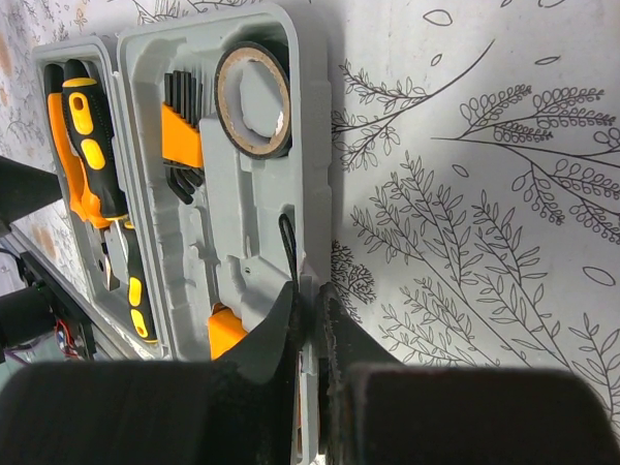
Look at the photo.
I need to know which of the spot at [229, 315] and the spot at [306, 130] is farther from the camera. Return JSON. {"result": "spot at [229, 315]"}
Depth estimate for the spot at [192, 210], please. Answer in centimeters. Return JSON. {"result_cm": 21.1}
Does the camera see the spot at [473, 340] at a greater distance than the spot at [444, 39]? Return JSON. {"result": true}
Estimate depth: the spot at [424, 249]. Answer in centimeters. Return JSON. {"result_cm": 14.1}
Estimate the distance that separates the spot at [306, 130] and the spot at [444, 39]. Answer in centimeters. Return JSON. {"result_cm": 4.9}
Is the camera more than 22 cm away from the spot at [516, 112]? Return JSON. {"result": false}
